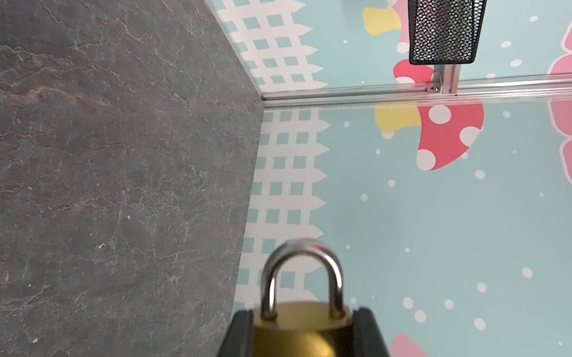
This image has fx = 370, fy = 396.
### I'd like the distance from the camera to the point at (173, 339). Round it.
Roughly 57 centimeters.

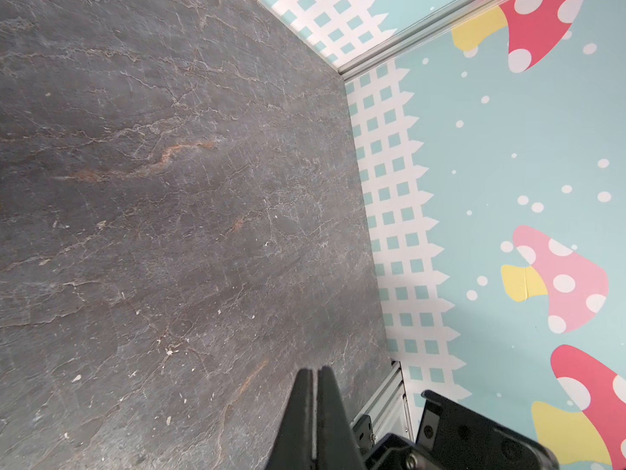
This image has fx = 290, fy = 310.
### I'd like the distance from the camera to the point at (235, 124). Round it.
Roughly 40 centimeters.

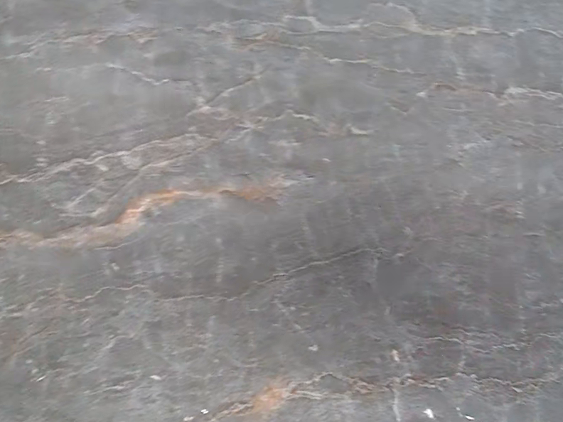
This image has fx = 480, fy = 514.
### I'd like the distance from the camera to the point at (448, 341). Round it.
Roughly 23 centimeters.

